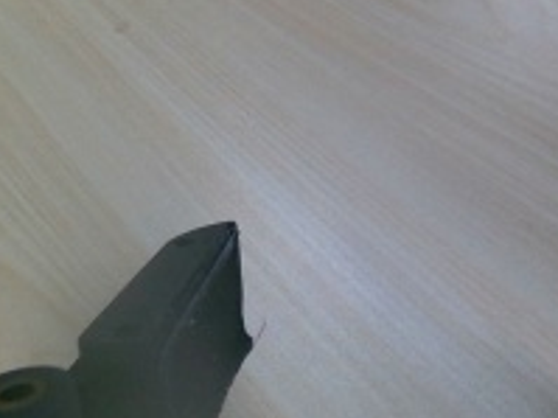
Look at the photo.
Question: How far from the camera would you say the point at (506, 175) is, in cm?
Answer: Estimated at 15.7 cm.

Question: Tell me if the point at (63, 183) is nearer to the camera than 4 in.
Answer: nope

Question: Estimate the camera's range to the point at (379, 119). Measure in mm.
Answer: I'd say 179 mm.

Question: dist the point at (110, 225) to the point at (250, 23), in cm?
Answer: Roughly 8.8 cm in a straight line.

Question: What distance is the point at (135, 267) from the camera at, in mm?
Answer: Approximately 170 mm.

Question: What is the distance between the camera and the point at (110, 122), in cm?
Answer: Approximately 20.5 cm.

